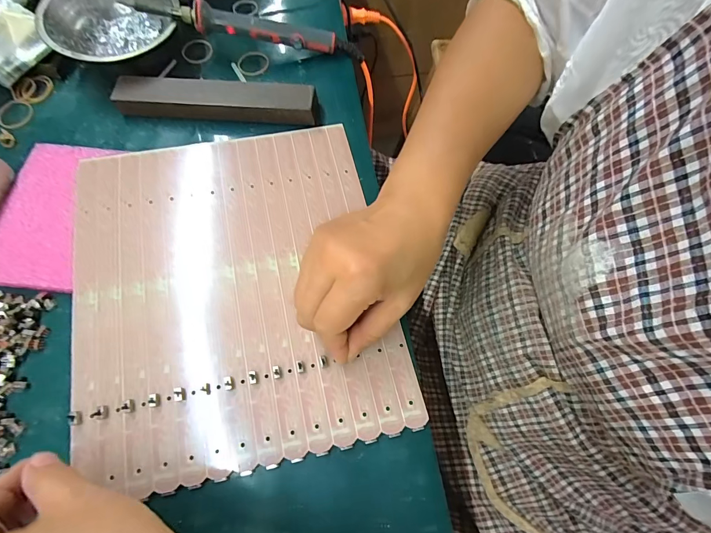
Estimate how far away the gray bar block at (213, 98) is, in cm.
33.6
